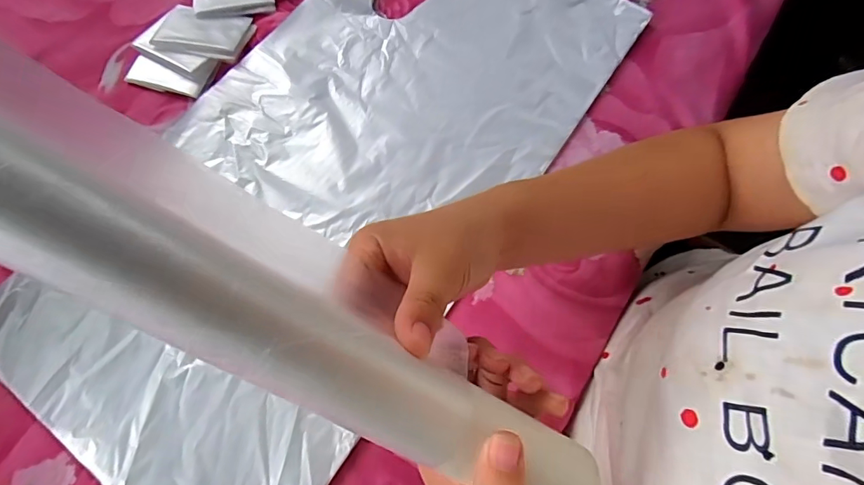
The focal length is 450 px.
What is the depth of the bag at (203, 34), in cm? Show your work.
Endpoints: (160, 24), (248, 41)
True size: about 9.2 cm
Size in the image = sqrt((248 - 160)^2 + (41 - 24)^2) = 90 px
Distance from the camera = focal length * true size / size in the image = 450 * 9.2 / 90 = 46.0 cm
